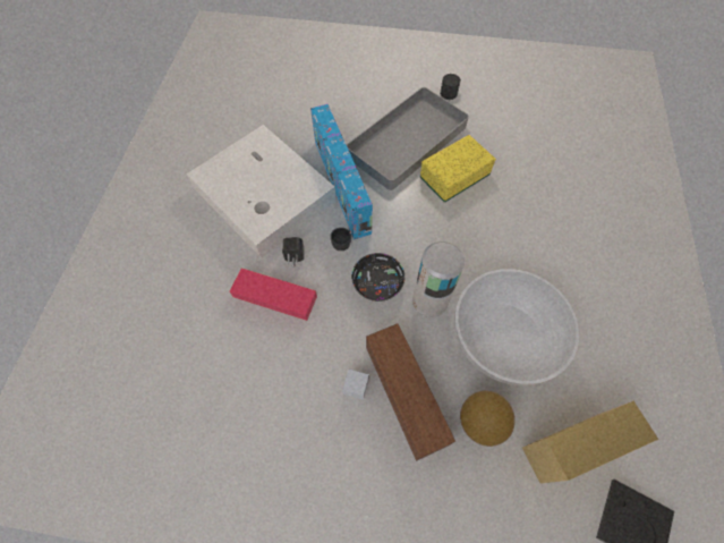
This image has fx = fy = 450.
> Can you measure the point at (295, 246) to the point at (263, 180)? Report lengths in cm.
13.7 centimeters
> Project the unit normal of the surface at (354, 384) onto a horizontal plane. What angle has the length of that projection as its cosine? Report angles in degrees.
89°
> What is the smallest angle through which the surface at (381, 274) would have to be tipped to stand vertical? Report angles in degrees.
90°
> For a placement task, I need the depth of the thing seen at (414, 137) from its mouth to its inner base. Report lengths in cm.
2.4 centimeters
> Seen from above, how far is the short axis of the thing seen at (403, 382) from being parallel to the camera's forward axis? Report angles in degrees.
67°
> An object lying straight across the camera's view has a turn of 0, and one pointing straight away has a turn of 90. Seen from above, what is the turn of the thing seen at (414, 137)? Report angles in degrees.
45°
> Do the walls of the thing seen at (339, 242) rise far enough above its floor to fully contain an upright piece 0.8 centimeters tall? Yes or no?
Yes
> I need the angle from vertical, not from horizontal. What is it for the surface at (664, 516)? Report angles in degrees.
90°
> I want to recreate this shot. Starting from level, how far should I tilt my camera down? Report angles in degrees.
63°
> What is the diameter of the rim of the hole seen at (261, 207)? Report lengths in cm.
2.5 centimeters
